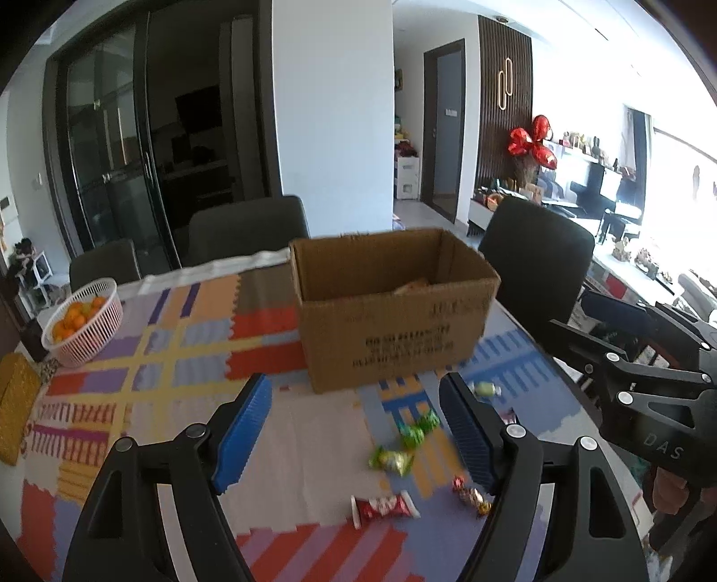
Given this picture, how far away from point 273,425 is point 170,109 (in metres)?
3.818

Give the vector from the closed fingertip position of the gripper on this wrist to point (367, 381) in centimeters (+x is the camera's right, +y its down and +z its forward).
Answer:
(1.6, 6.5, 21.9)

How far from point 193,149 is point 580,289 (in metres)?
3.847

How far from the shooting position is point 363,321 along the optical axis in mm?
277

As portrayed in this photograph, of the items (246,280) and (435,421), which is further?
(246,280)

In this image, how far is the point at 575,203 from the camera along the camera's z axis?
262.4 centimetres

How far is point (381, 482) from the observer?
0.250 m

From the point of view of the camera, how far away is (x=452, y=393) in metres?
0.097

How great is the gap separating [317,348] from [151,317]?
444 mm

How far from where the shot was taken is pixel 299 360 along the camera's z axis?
1.297 ft

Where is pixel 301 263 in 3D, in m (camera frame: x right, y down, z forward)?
(-0.075, -0.059, 0.379)

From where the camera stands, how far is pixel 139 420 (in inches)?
11.28

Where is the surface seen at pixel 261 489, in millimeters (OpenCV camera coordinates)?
(-102, 202, 239)

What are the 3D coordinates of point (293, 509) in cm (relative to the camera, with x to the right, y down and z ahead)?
(-6.4, 21.3, 22.4)

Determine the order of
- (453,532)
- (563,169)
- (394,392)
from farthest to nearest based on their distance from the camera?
(563,169), (394,392), (453,532)

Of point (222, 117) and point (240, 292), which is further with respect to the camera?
point (222, 117)

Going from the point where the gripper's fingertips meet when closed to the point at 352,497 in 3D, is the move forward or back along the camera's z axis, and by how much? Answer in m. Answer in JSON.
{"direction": "forward", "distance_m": 0.106}

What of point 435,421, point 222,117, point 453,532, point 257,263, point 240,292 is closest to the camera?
point 453,532

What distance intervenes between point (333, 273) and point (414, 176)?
3495 millimetres

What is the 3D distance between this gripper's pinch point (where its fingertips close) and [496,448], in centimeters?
7.8

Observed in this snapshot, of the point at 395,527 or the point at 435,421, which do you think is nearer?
the point at 395,527

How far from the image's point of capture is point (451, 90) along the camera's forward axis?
2424 mm

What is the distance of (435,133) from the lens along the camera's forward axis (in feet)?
9.686

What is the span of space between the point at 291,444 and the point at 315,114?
4.432 ft

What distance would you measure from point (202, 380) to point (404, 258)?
1.178 ft

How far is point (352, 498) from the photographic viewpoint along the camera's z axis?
0.769ft

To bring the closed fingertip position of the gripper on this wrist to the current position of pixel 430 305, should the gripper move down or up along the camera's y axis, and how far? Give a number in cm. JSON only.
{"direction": "up", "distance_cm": 3.3}
